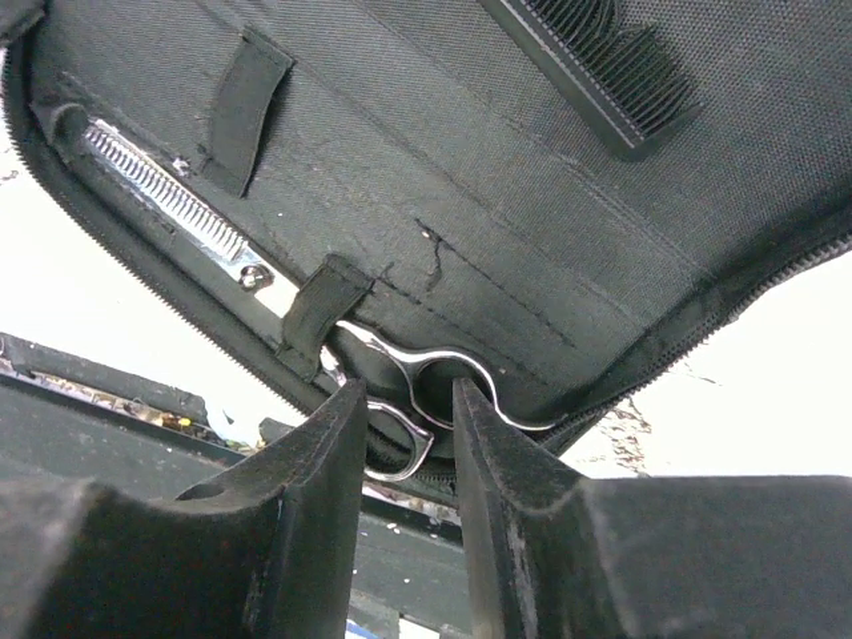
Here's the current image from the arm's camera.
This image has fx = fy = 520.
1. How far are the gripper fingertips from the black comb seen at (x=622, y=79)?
I'd put it at 94 millimetres.
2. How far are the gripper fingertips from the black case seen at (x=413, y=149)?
I'd put it at 65 millimetres.
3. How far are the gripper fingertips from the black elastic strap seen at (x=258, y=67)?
I'd put it at 95 millimetres.
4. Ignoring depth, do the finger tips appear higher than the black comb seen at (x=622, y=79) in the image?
No.
